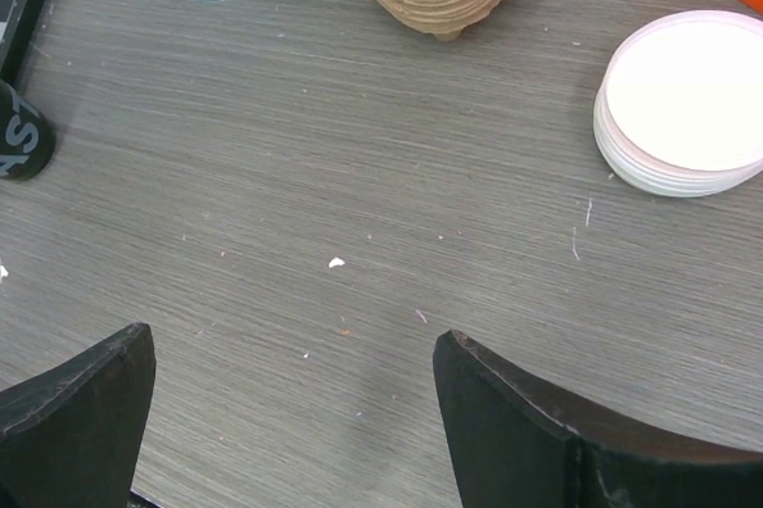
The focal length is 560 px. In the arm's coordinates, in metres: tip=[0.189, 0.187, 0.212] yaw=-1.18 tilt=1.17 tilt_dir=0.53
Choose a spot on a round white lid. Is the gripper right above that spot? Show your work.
Round white lid: pixel (709, 76)
Spot straight below the gripper: (405, 392)
Gap right in the image ≈ 0.168 m
Gap up in the image ≈ 0.149 m
Image right, in the arm's axes = (cos(yaw), sin(yaw)) = (cos(-1.18), sin(-1.18)) = (0.381, -0.925)
Image up, in the arm's axes = (-sin(yaw), cos(yaw)) = (0.925, 0.381)
Move = gap right × image right + gap up × image up = 0.168 × (0.381, -0.925) + 0.149 × (0.925, 0.381) = (0.202, -0.099) m
New position = tip + move = (0.189, 0.187) + (0.202, -0.099) = (0.391, 0.088) m
Length of the move = √(0.202² + (-0.099)²) = 0.225 m
Lined up (within 0.02 m)? 0.225 ≥ 0.02, so no
